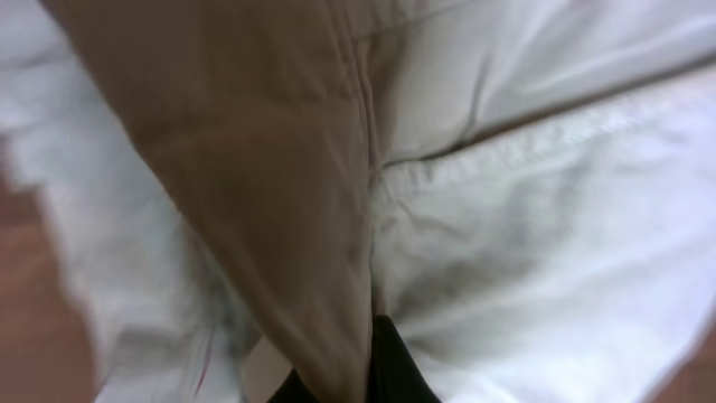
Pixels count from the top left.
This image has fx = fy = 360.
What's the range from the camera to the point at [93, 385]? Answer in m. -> I'd say 0.204 m.
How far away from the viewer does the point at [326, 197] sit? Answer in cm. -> Its depth is about 16.3 cm.
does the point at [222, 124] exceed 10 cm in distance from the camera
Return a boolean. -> True
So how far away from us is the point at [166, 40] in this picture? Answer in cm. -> The camera is 14.3 cm from the point at [166, 40].
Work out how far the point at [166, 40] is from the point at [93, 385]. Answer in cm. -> Straight line: 19.4 cm.
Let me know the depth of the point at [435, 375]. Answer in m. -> 0.197 m from the camera.
